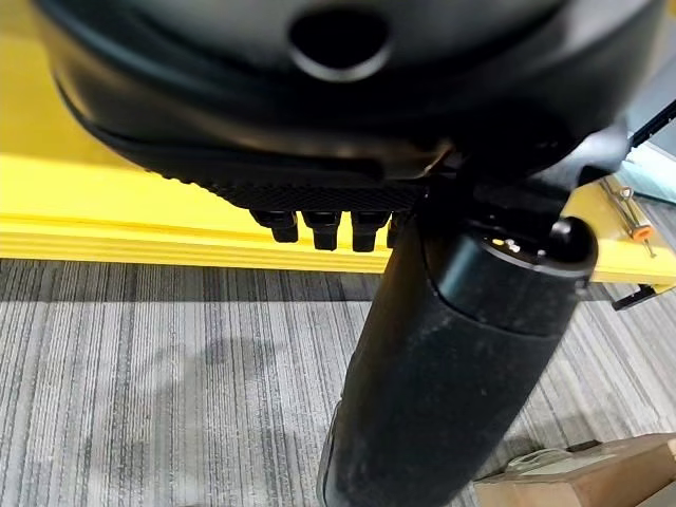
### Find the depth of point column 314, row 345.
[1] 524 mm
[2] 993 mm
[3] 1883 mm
[1]

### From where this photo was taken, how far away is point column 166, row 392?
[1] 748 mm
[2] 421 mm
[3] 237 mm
[2]

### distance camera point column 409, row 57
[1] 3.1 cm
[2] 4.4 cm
[2]

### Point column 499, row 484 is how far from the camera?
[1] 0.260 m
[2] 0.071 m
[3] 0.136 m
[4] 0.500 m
[4]

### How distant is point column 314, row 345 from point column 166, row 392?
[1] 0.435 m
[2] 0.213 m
[2]

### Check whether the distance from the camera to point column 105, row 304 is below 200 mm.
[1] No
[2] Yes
[1]

